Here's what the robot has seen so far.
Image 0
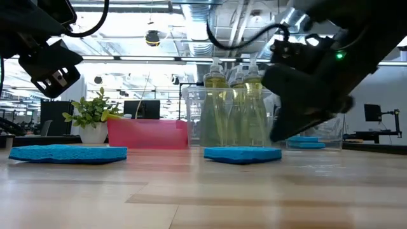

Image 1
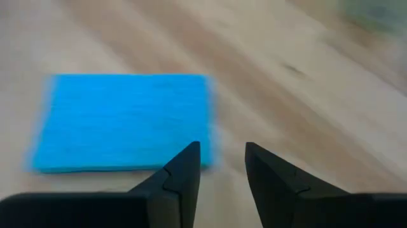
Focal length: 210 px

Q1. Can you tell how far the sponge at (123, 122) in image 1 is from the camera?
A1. 13.3 cm

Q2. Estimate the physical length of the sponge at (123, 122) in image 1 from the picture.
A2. 10.8 cm

